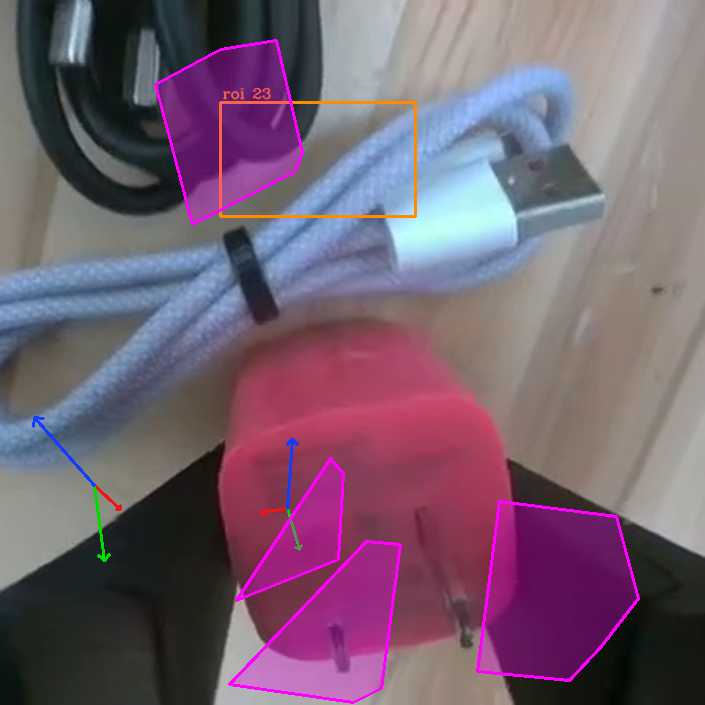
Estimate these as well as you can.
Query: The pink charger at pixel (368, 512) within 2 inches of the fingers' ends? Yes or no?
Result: yes
